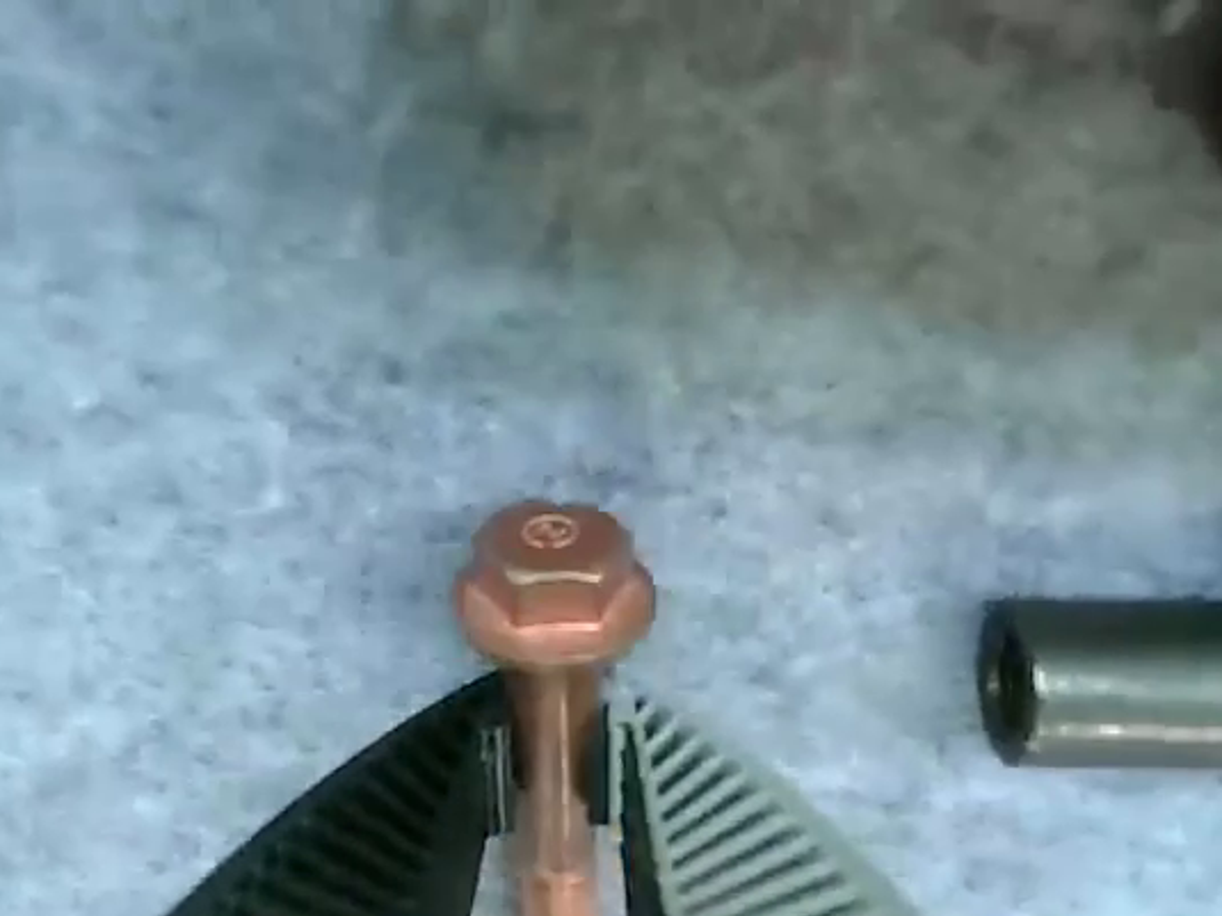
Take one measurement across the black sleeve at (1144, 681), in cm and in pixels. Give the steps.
Real span ≈ 1.6 cm
Edge pixels: (1143, 765), (1145, 601)
Span in the image = sqrt((1145 - 1143)^2 + (765 - 601)^2) = 164 px
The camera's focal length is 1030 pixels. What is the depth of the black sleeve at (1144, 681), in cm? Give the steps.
Depth = focal length * real span / span in the image = 1030 * 1.6 / 164 = 10.0 cm
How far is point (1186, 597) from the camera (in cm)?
10.8
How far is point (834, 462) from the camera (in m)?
0.103
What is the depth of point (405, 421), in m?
0.103
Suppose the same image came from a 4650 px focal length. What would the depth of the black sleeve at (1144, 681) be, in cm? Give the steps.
Depth = focal length * real span / span in the image = 4650 * 1.6 / 164 = 45.4 cm
